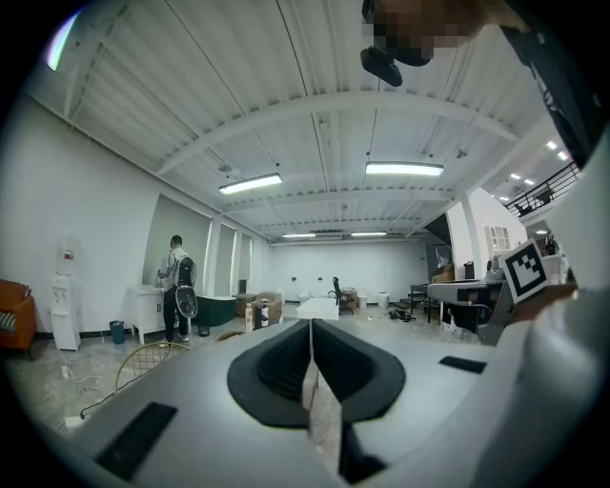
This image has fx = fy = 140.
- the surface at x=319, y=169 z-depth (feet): 7
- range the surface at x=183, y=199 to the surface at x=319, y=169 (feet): 9
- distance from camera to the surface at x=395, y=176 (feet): 7
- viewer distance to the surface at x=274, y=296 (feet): 12
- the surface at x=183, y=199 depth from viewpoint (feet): 8
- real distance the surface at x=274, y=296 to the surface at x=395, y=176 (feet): 13
